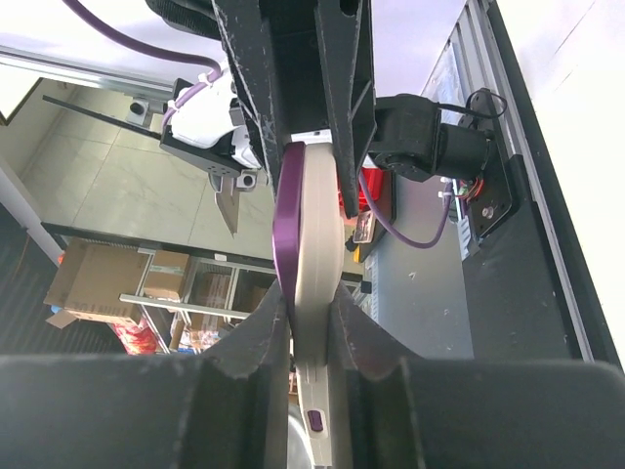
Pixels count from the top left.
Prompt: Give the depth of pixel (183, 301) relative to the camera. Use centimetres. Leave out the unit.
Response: 274.5

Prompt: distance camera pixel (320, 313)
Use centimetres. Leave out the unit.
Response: 10.9

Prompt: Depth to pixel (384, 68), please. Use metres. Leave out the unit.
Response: 0.727

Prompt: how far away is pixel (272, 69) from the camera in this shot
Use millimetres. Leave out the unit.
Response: 145

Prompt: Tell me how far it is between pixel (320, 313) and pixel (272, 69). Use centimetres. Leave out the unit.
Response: 9.5

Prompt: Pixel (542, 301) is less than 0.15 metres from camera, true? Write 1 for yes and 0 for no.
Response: 0

